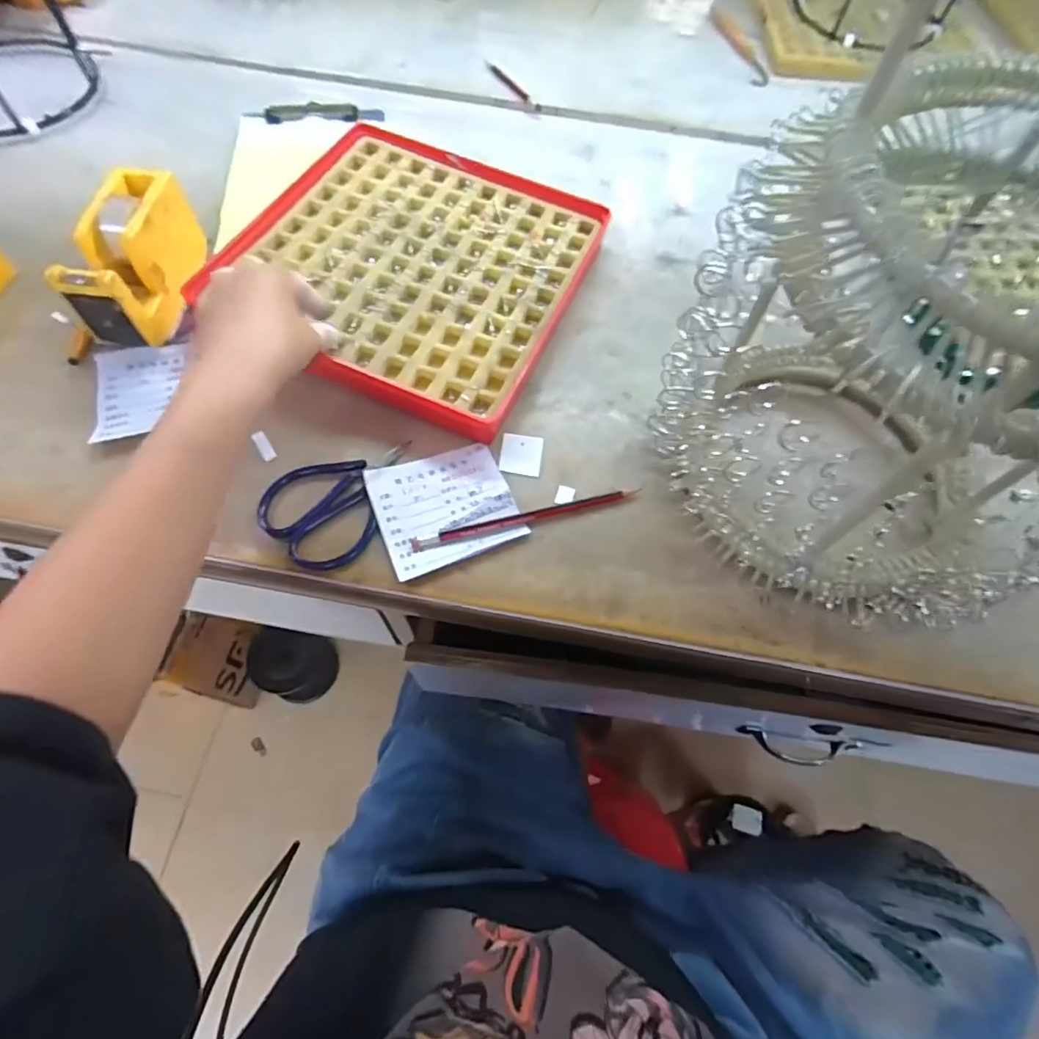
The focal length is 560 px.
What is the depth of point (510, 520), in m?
0.401
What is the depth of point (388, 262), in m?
0.476
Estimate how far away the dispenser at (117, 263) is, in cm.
45.1
